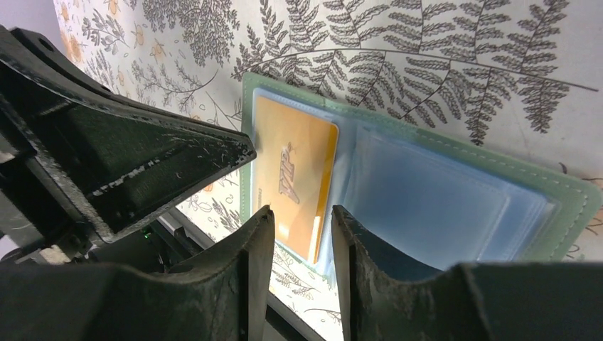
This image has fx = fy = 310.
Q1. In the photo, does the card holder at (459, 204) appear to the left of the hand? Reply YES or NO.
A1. NO

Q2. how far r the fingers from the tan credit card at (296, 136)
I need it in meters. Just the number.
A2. 0.039

